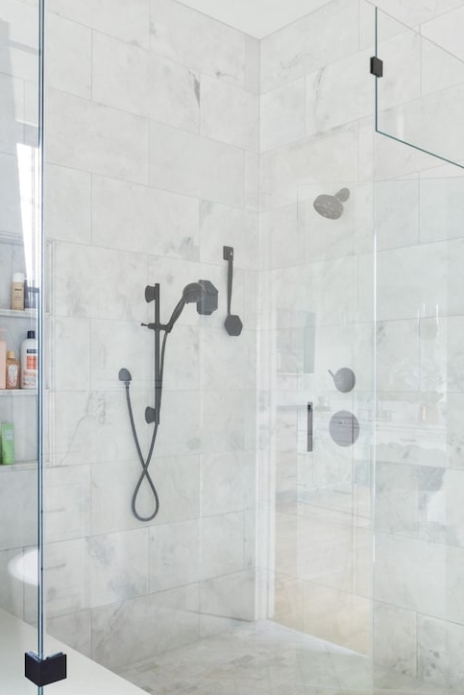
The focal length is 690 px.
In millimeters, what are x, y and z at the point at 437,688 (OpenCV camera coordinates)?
(730, 1214, 2423)

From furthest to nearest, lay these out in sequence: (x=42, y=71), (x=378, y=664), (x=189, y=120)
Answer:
(x=378, y=664)
(x=189, y=120)
(x=42, y=71)

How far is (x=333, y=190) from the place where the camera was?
182cm

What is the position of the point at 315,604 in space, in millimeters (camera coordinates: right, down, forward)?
(214, 657, 1743)

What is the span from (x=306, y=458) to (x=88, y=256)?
2.41 feet

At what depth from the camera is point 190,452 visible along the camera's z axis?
1511 mm

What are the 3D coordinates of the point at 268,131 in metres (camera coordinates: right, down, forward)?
(0.08, -0.50, 1.66)

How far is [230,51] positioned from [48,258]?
2.32 ft

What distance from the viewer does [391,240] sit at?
2.52 metres

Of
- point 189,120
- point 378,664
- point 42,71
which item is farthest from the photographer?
point 378,664

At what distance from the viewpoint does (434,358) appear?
2.47 metres

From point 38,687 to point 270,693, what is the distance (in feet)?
2.03

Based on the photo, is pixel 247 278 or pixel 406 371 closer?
pixel 247 278

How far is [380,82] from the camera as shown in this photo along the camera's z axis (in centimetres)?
194

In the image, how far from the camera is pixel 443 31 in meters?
2.61

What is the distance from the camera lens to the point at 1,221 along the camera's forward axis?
57.6 inches

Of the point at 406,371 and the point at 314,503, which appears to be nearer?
the point at 314,503

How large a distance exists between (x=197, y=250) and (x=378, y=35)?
0.85 meters

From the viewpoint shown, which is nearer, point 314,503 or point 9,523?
point 9,523

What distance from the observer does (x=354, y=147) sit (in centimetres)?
186

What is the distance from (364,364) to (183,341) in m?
0.63

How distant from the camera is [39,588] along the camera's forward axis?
49.1 inches

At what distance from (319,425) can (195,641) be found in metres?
0.62
